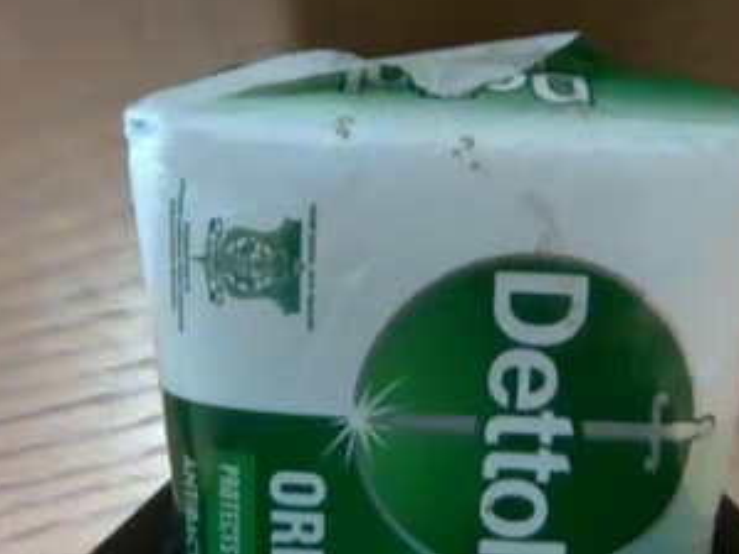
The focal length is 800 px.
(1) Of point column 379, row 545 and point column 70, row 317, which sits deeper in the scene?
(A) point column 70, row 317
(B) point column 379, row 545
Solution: (A)
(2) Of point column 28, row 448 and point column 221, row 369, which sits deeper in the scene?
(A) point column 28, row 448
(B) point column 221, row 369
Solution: (A)
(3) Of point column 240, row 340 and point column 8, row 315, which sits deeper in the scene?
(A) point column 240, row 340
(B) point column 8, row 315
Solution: (B)
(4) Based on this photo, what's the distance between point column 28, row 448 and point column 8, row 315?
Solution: 2.2 cm
